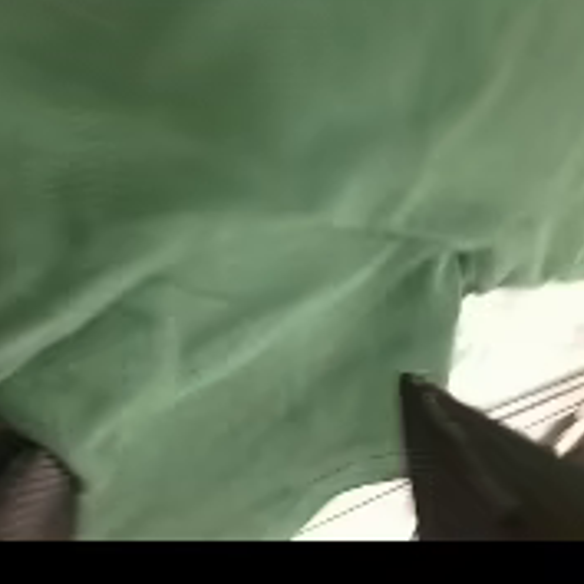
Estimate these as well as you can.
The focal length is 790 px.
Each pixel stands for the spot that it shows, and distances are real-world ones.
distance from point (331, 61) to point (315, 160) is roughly 2.7 centimetres
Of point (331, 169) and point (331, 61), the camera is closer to point (331, 61).
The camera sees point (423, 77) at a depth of 19.4 centimetres.
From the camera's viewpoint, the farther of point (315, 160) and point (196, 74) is point (315, 160).
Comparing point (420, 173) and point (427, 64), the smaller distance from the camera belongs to point (427, 64).
